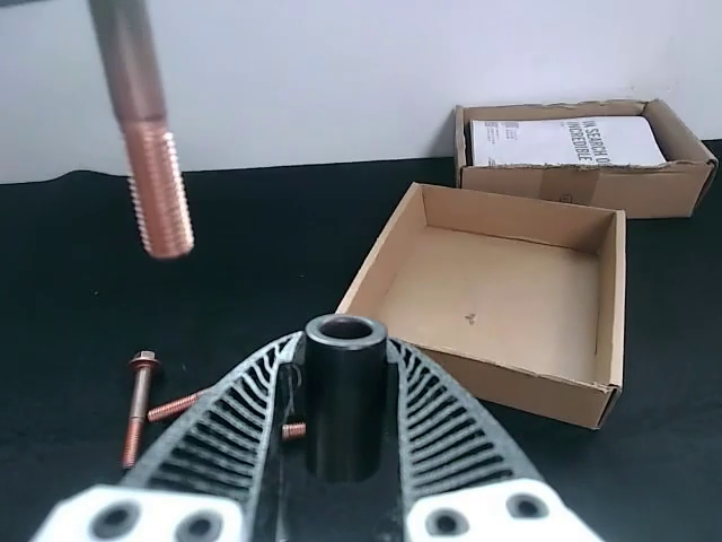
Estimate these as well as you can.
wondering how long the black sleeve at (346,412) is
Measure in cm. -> 4.1 cm
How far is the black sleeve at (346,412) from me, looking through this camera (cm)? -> 12.0 cm
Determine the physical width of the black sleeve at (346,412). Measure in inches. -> 0.8 in
